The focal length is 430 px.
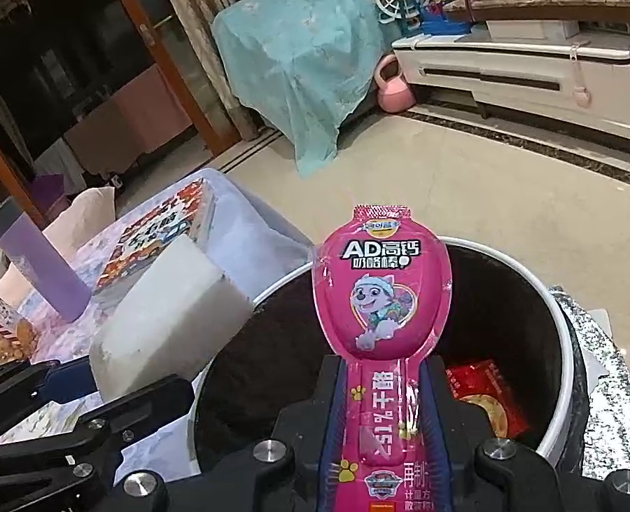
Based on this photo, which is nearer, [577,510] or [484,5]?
[577,510]

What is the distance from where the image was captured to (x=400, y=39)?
1720 mm

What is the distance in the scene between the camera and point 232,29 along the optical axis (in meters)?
2.093

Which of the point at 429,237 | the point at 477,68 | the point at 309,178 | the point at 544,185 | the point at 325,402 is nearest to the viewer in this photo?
the point at 325,402

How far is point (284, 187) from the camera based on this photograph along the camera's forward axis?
1.861 m

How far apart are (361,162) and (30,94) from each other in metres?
3.139

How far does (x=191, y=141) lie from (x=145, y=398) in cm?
369.6

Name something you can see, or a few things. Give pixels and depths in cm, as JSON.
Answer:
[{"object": "pink cheese-stick wrapper", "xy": [380, 302], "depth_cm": 12.6}, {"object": "purple bottle", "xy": [33, 260], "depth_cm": 50.4}]

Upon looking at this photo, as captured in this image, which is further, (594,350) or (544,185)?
(544,185)

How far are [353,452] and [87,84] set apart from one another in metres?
3.931

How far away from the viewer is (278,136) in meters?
2.477

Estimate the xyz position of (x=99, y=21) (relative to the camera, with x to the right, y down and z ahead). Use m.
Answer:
(-1.855, -1.894, 2.852)

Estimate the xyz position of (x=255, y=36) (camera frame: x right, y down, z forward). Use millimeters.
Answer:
(-328, -1082, 1942)

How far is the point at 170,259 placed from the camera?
0.623 feet

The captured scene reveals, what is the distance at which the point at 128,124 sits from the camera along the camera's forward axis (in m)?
3.526

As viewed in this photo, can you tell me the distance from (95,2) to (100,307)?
11.351 feet

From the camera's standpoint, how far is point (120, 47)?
10.041ft

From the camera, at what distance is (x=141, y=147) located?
3.662 metres
